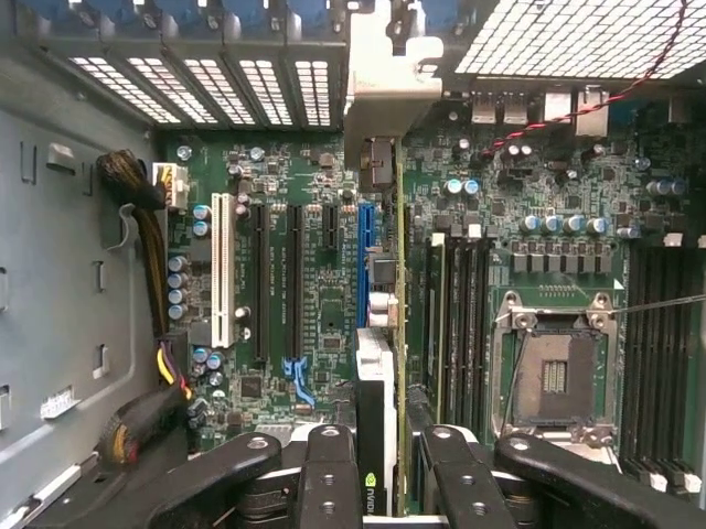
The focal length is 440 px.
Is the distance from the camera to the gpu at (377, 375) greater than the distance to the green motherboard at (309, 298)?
no

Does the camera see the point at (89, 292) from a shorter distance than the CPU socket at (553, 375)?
yes

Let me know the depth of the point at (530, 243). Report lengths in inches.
10 inches

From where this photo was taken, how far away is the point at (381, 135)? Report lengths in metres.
0.13 metres

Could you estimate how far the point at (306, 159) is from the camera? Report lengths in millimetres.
252 millimetres

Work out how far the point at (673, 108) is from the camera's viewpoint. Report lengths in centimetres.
23 centimetres

